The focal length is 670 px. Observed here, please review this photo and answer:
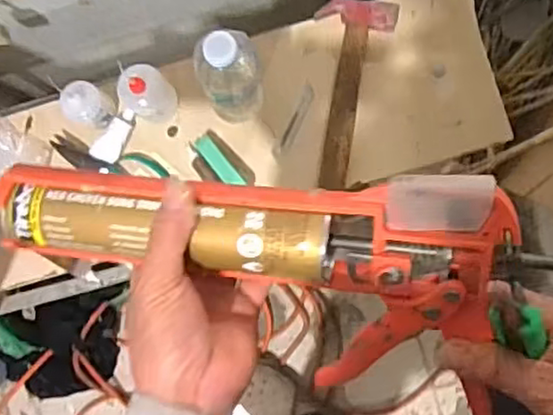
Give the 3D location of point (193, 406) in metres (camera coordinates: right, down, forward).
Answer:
(-0.047, 0.109, 0.372)

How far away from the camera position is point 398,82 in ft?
2.613

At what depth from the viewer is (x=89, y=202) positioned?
41.8 centimetres

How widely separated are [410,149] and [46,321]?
2.462ft

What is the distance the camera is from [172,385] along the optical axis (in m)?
0.372

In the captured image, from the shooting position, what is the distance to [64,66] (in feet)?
3.481

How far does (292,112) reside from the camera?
0.807 metres

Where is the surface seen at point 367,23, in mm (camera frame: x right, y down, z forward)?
(107, -218, 791)

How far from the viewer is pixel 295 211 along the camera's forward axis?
1.282 ft

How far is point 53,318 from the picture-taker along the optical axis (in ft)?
3.955

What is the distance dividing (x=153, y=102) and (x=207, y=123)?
8.5 cm

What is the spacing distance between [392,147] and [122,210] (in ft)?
1.482

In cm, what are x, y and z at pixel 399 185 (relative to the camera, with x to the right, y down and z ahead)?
(6.7, -1.3, 37.5)

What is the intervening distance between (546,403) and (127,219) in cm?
26.6

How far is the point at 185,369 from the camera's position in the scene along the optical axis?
37.4cm

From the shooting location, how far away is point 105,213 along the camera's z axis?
0.416 m

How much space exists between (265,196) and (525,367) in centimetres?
17.8
